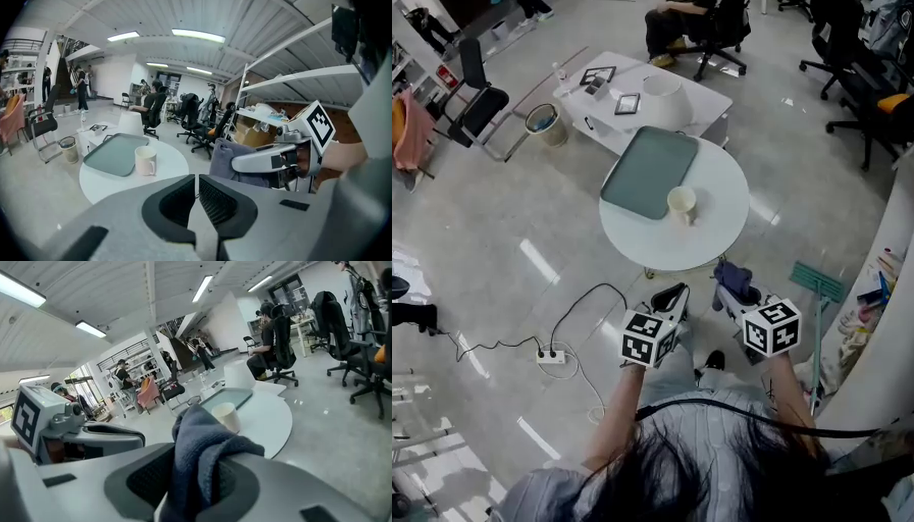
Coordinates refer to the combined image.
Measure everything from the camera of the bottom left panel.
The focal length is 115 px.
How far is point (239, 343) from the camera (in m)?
4.536
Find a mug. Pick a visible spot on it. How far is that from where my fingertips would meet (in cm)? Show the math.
Where the fingertips would meet: pixel (175, 440), depth ~ 10.7 cm
Mug: pixel (224, 417), depth ~ 34.4 cm
Ahead = object depth - fingertip depth = 34.4 - 10.7 = 23.7 cm
Right of the fingertips ~ 14.0 cm
Down from the fingertips ~ 4.6 cm
Total distance = sqrt(ahead**2 + right**2 + down**2) = sqrt(23.7**2 + 14.0**2 + 4.6**2) = 27.9 cm
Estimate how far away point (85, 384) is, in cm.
409.4
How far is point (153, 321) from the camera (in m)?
3.860
